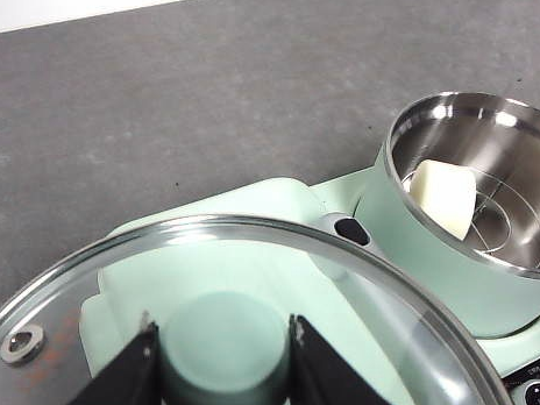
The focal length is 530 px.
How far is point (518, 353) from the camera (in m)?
0.360
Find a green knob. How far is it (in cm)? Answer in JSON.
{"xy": [222, 368], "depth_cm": 9.8}
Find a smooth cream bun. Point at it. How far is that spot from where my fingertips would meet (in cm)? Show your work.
Where the fingertips would meet: pixel (229, 338), depth ≈ 12.3 cm
Smooth cream bun: pixel (443, 197), depth ≈ 34.5 cm
Ahead = object depth - fingertip depth = 34.5 - 12.3 = 22.2 cm
Right of the fingertips ≈ 14.1 cm
Down from the fingertips ≈ -3.9 cm
Total distance = √(ahead² + right² + down²) = √(22.2² + 14.1² + (-3.9)²) = 26.6 cm
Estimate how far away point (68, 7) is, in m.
0.630
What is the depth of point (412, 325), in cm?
17.3
